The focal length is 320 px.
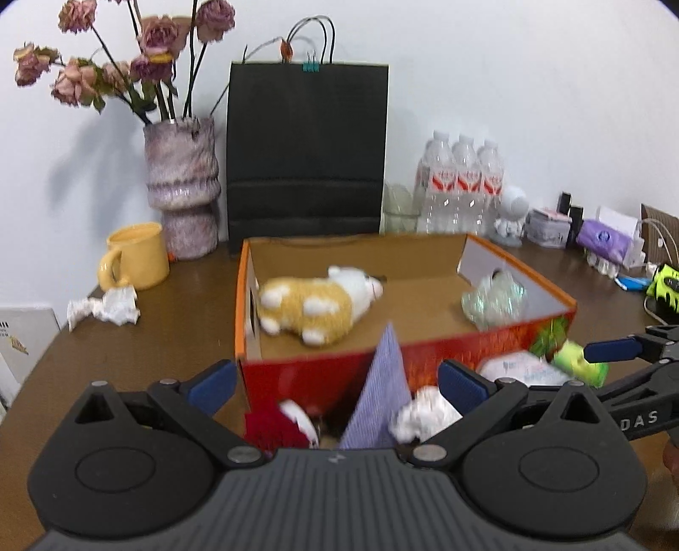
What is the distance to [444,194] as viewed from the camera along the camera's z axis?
0.593m

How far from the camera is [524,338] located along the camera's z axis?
25.4 centimetres

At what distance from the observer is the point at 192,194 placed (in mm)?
454

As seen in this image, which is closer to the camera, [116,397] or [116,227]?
[116,397]

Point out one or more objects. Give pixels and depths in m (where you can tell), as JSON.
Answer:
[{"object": "yellow-and-white plush", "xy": [316, 307], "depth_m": 0.291}, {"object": "yellow mug", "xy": [136, 259], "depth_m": 0.390}, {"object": "crinkled clear wrapper", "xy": [495, 303]}, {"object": "purple cloth", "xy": [380, 403], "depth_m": 0.166}, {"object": "white wad", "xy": [425, 413], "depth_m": 0.211}]

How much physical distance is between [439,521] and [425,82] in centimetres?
68.5

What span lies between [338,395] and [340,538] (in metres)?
0.192

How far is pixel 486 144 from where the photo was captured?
584mm

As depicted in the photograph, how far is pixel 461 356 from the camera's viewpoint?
23.9cm

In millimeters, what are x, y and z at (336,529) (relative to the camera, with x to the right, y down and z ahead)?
(0, 39, 39)

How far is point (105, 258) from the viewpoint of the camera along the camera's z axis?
348mm

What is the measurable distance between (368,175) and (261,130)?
0.186 meters

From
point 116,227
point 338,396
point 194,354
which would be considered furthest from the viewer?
point 116,227

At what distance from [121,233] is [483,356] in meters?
0.526

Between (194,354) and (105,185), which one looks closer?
(194,354)

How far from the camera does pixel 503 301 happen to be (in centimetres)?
32.0

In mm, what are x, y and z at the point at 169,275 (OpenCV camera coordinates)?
(-267, -15, 454)

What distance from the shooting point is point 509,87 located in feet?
1.798
